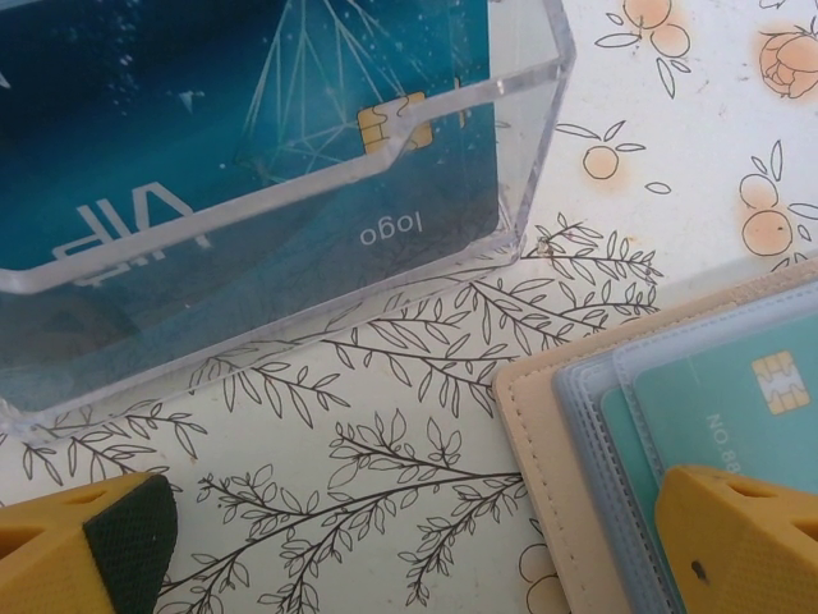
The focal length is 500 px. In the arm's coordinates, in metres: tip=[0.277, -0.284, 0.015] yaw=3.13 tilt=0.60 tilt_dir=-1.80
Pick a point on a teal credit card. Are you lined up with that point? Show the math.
Teal credit card: pixel (734, 408)
Going straight down, the gripper lands at: (408, 485)
Gap right in the picture ≈ 0.064 m
Gap up in the picture ≈ 0.015 m
Picture right, in the arm's axes = (cos(yaw), sin(yaw)) = (cos(3.13), sin(3.13)) = (-1.000, 0.012)
Picture up, in the arm's axes = (-sin(yaw), cos(yaw)) = (-0.012, -1.000)
Move = gap right * picture right + gap up * picture up = 0.064 * (-1.000, 0.012) + 0.015 * (-0.012, -1.000) = (-0.064, -0.014) m
New position = tip + move = (0.277, -0.284) + (-0.064, -0.014) = (0.213, -0.298) m
Distance to move = sqrt((-0.064)^2 + (-0.014)^2) = 0.066 m
Lined up (within 0.02 m)? 0.066 >= 0.02, so no
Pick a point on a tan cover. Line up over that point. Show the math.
Tan cover: pixel (538, 429)
Going straight down, the gripper lands at: (408, 485)
Gap right in the picture ≈ 0.027 m
Gap up in the picture ≈ 0.011 m
Picture right, in the arm's axes = (cos(yaw), sin(yaw)) = (cos(3.13), sin(3.13)) = (-1.000, 0.012)
Picture up, in the arm's axes = (-sin(yaw), cos(yaw)) = (-0.012, -1.000)
Move = gap right * picture right + gap up * picture up = 0.027 * (-1.000, 0.012) + 0.011 * (-0.012, -1.000) = (-0.027, -0.011) m
New position = tip + move = (0.277, -0.284) + (-0.027, -0.011) = (0.250, -0.295) m
Distance to move = sqrt((-0.027)^2 + (-0.011)^2) = 0.029 m
Lined up already (within 0.02 m)? 0.029 >= 0.02, so no
